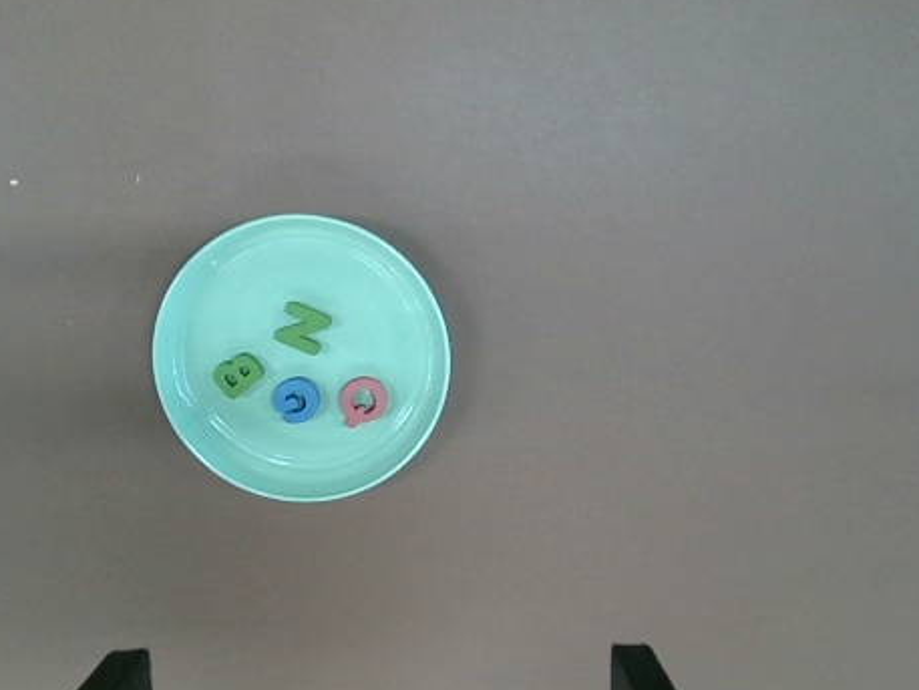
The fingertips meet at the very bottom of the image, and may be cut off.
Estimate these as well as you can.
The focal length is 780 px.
am I lined up on the green plate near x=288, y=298 to within 0.048 m
Yes or no?
No.

Along the tool's pointing axis, how far past the tip is the green plate? (Unit: meters) Reply in plain English.
The green plate is 0.378 m ahead.

